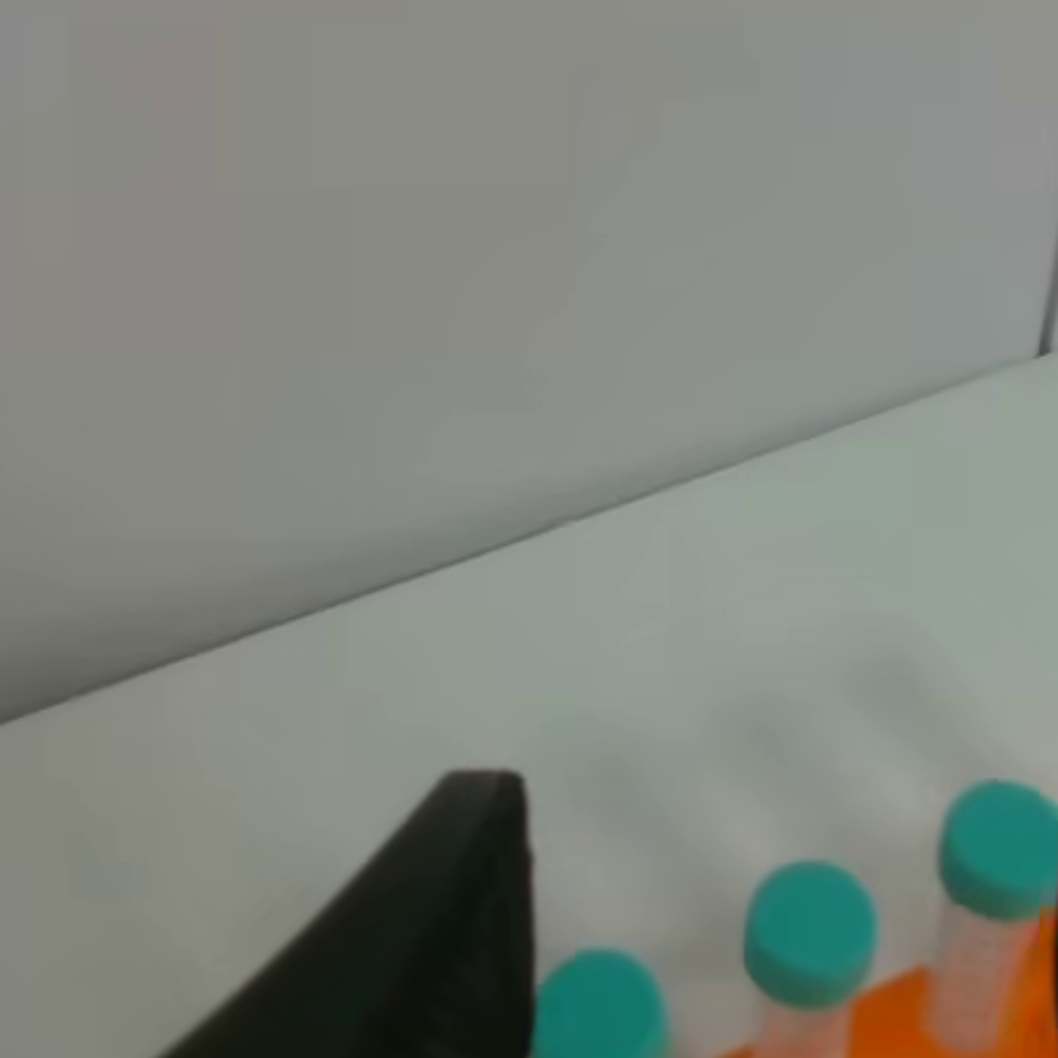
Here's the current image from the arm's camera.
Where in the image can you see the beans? I'd need a view that shows the beans, and this one doesn't.
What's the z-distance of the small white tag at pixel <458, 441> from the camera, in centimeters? The camera can't see the small white tag from here.
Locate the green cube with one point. I can't spot any green cube.
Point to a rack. <890, 1051>
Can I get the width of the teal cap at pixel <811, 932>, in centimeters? 2.0 cm
